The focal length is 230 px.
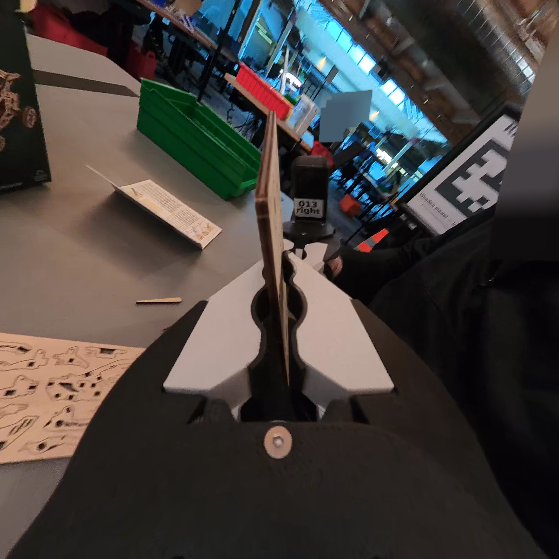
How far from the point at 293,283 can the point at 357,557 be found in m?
0.080

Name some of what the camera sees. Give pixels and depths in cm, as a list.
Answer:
- green bin [193,136]: 52.5 cm
- booklet [169,208]: 43.0 cm
- grey table [75,272]: 26.4 cm

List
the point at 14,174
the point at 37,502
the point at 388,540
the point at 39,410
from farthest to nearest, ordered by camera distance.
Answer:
the point at 14,174 > the point at 39,410 > the point at 37,502 > the point at 388,540

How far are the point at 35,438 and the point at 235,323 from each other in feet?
0.678

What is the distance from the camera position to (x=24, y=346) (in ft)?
0.648

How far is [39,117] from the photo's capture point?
26.9 centimetres

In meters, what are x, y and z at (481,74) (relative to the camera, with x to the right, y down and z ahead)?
(2.761, -2.797, 3.198)

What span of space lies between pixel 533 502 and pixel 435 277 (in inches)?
8.53

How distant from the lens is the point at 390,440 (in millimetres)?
49

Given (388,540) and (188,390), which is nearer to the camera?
(388,540)

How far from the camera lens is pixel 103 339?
0.238 meters

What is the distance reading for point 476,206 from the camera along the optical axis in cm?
59.1

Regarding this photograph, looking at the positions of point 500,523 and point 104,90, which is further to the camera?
point 104,90

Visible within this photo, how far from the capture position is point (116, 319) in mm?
257

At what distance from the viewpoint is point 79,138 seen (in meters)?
0.415

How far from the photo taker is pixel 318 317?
86 millimetres

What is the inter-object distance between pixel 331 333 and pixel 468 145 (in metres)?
0.777

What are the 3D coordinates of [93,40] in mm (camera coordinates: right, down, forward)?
(-1648, -2117, 2076)
